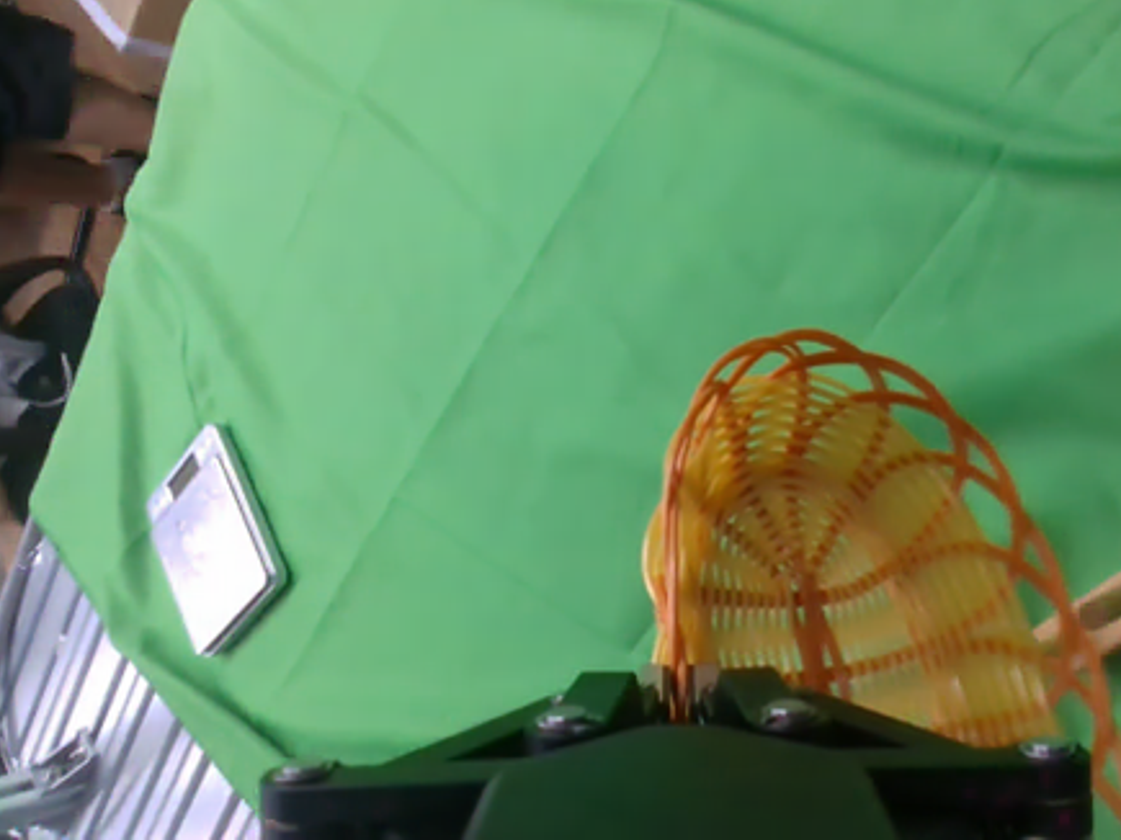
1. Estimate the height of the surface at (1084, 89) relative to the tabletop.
It's 0.0 cm up.
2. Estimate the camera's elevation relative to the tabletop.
It's 45.2 cm up.
